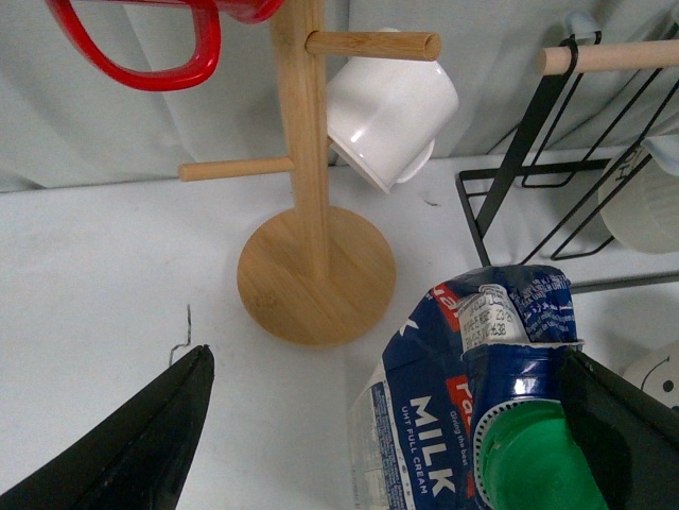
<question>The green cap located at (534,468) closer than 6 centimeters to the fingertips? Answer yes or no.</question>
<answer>Yes</answer>
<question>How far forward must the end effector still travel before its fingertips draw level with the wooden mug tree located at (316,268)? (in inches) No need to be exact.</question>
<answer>8 inches</answer>
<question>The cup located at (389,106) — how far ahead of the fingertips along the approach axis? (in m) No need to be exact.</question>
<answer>0.15 meters</answer>
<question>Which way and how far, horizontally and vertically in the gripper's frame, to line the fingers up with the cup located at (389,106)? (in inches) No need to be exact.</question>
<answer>Right: 1 inch, then up: 1 inch</answer>
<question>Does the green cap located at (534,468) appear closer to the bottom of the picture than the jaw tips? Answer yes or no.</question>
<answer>Yes</answer>
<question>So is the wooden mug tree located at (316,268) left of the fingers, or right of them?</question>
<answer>Left</answer>
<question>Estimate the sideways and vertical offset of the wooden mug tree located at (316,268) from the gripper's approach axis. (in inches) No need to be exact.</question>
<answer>Left: 1 inch; down: 4 inches</answer>
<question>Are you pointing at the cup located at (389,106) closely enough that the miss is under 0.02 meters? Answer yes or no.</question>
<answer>No</answer>
